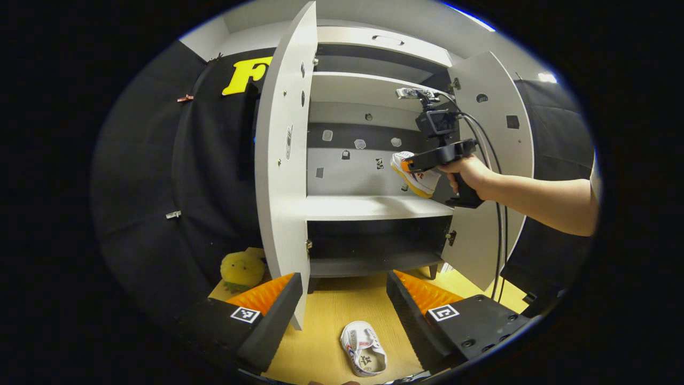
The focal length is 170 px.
Straight-line distance, pixel (311, 253) to pixel (213, 278), in cm?
76.9

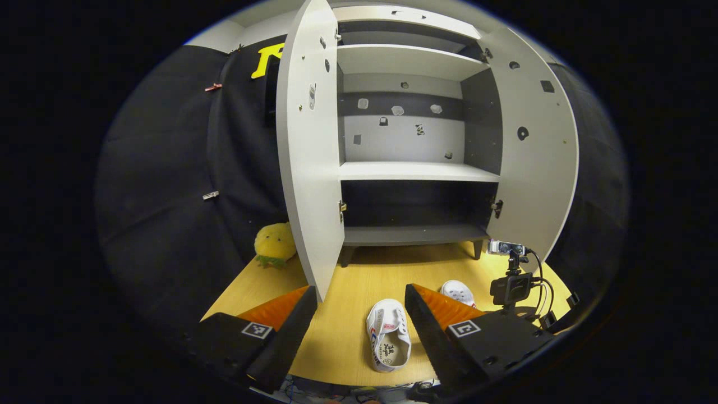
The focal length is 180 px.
Straight-line distance, pixel (510, 205) to pixel (378, 79), in cm?
66.3

